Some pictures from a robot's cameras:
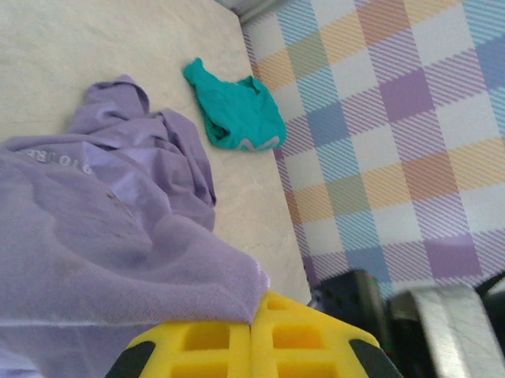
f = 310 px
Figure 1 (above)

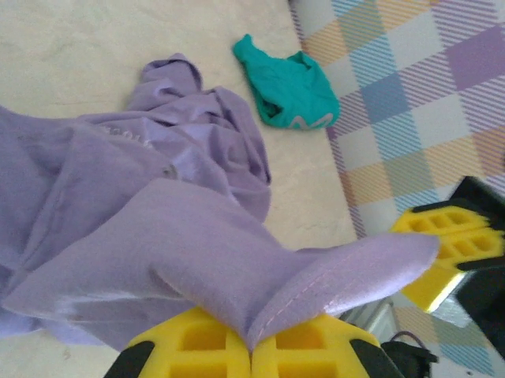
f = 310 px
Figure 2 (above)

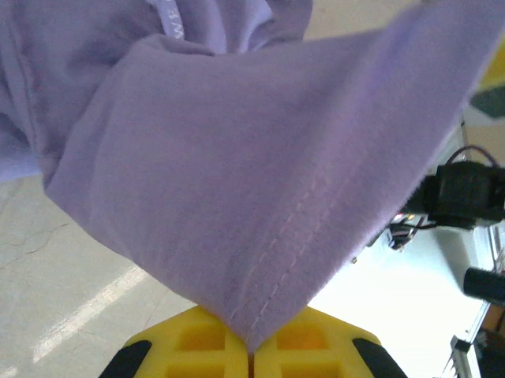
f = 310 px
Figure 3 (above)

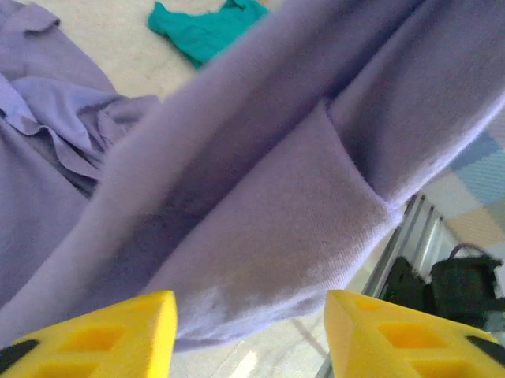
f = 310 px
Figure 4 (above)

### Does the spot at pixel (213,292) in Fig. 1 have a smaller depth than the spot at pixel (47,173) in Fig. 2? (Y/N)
Y

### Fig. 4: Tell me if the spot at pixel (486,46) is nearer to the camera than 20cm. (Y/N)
Y

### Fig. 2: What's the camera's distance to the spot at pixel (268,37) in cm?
61.2cm

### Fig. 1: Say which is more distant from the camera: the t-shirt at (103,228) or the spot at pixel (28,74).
The spot at pixel (28,74)

